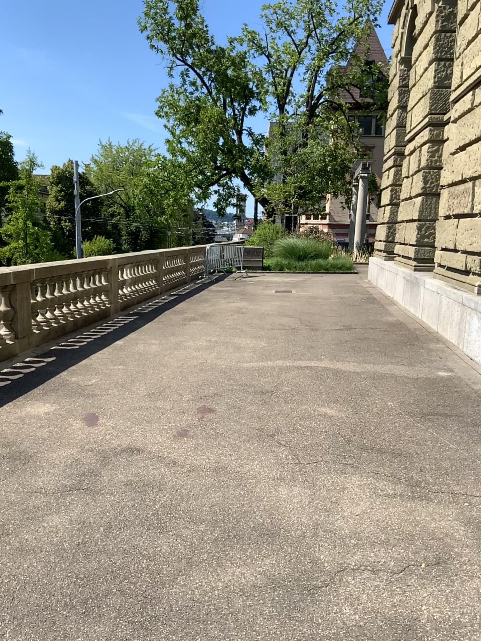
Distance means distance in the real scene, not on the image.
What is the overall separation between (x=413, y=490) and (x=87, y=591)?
188cm

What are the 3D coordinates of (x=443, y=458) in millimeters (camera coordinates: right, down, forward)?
(1362, 967, 3562)

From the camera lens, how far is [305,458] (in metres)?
3.60

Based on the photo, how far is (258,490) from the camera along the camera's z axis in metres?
3.16

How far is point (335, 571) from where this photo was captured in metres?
2.42

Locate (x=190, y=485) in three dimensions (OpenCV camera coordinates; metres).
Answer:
(-0.30, 1.04, 3.23)

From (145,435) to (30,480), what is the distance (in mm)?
880

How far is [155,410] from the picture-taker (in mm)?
4645

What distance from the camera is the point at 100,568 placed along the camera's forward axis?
2461 millimetres

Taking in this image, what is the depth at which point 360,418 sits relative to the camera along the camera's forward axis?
4.35 metres

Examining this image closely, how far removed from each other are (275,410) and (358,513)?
1755 mm

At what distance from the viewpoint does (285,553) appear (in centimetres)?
256

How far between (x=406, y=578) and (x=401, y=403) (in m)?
2.45

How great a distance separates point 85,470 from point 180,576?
1.35 meters

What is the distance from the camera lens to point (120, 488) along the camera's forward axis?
3225 millimetres

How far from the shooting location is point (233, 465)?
11.5ft

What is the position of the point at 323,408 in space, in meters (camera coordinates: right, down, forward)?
(0.72, 0.82, 4.61)
